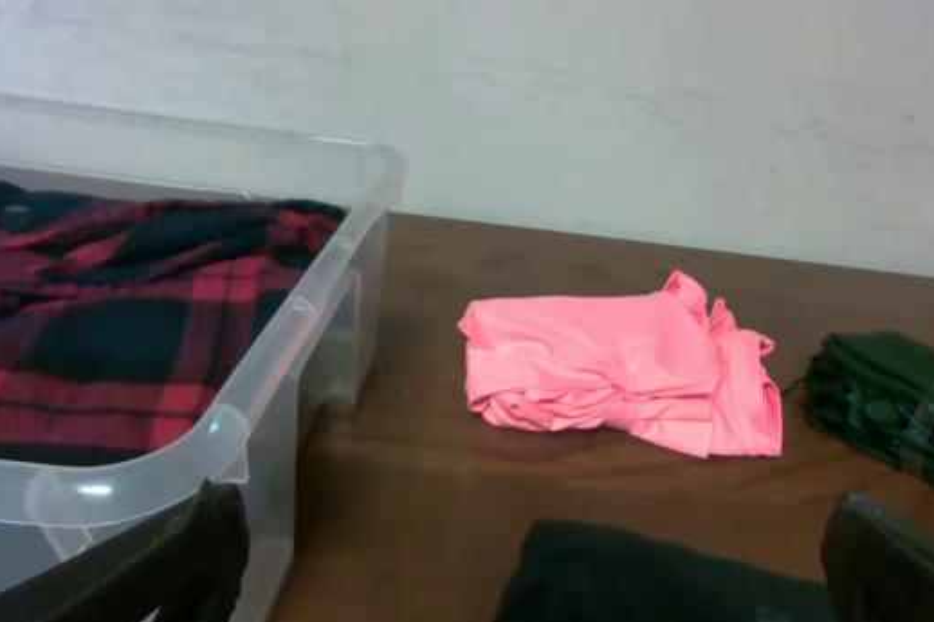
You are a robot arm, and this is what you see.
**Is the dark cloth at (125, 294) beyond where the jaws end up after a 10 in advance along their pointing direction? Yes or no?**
no

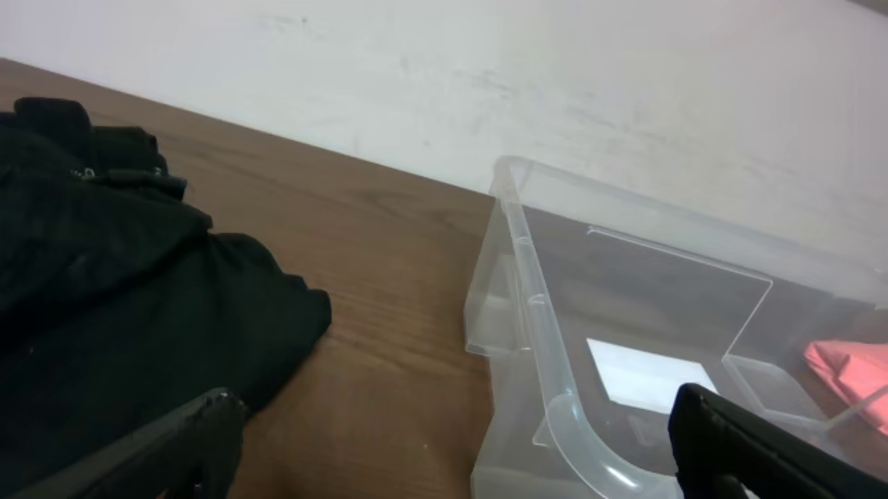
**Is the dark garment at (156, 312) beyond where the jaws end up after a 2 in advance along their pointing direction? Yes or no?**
yes

